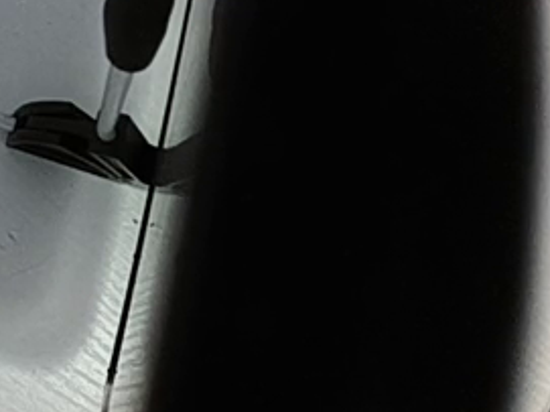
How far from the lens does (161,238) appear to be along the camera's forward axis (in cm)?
23.7

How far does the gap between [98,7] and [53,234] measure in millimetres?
82

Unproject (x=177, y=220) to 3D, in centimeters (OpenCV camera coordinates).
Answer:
(-3.4, 0.5, 23.9)

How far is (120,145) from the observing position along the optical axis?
0.705 feet

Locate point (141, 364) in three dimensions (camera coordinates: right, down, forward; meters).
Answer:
(-0.044, 0.054, 0.229)

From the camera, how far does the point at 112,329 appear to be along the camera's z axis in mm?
227

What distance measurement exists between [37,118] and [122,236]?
5.0cm

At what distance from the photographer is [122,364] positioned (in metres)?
0.226

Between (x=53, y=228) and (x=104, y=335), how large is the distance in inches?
1.59

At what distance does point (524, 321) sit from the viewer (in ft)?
1.143

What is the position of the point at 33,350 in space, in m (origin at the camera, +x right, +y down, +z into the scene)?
(-0.076, 0.048, 0.211)

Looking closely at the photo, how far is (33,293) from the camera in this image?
213mm

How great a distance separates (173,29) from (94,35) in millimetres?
30

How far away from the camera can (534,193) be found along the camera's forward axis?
36.1 centimetres

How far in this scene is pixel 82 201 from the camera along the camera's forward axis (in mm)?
224

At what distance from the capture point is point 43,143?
0.207 m
